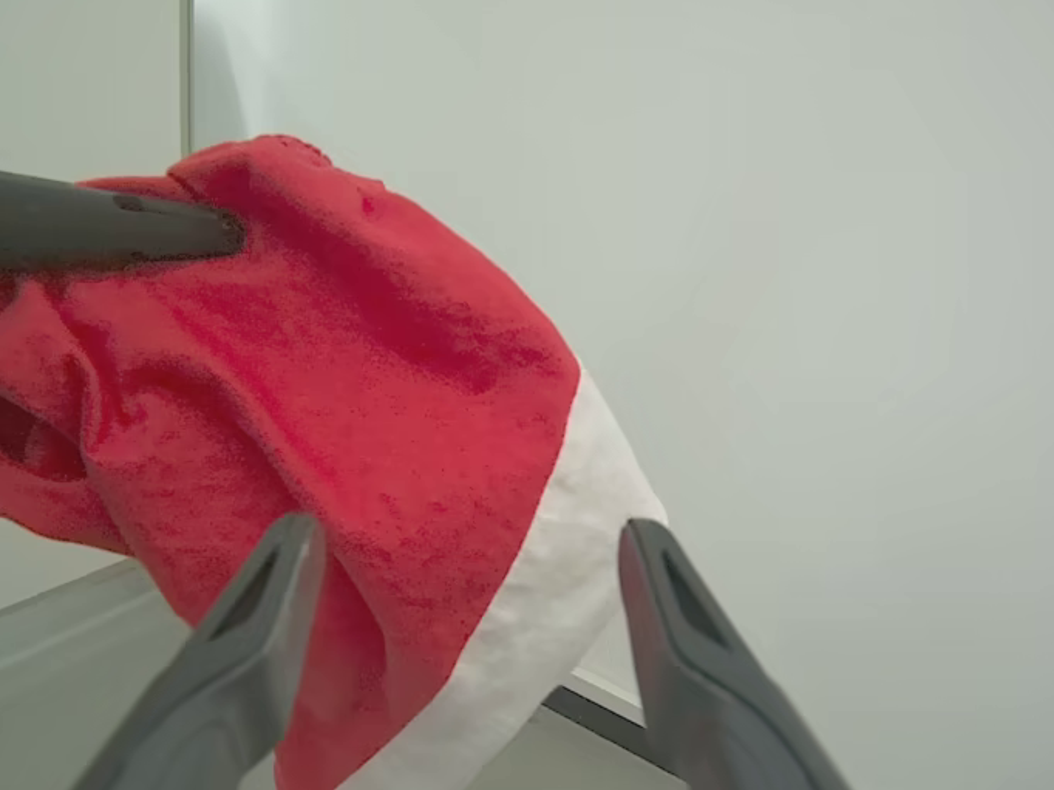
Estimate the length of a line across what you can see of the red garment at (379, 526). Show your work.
Actual size: about 13.5 cm
Edges: (88, 275), (557, 679)
Size in the image = sqrt((557 - 88)^2 + (679 - 275)^2) = 619 px
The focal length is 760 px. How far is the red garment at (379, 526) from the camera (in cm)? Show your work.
Depth = focal length * actual size / size in the image = 760 * 13.5 / 619 = 16.6 cm
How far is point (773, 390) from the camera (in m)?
0.67
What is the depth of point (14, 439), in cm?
17.0
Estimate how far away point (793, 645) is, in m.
0.72
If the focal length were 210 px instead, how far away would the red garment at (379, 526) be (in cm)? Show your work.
Depth = focal length * actual size / size in the image = 210 * 13.5 / 619 = 4.6 cm
